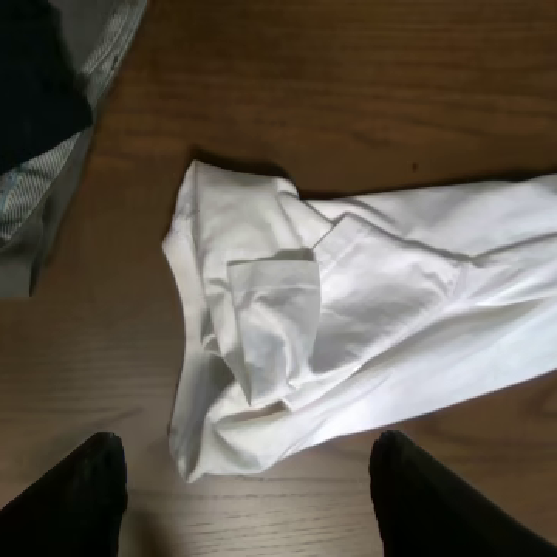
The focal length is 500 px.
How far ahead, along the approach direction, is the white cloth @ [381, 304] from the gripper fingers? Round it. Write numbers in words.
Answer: Twenty-five centimetres.
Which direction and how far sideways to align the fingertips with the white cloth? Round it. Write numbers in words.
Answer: Right: ten centimetres.
